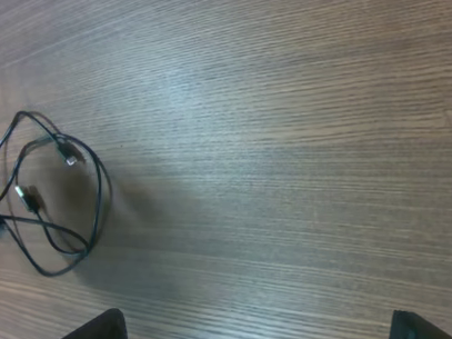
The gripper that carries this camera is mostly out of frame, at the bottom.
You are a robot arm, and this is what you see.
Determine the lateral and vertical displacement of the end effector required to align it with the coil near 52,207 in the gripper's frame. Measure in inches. Left 8.5 in; down 3.5 in.
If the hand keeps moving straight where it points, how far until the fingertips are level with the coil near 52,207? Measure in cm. 25.3 cm.
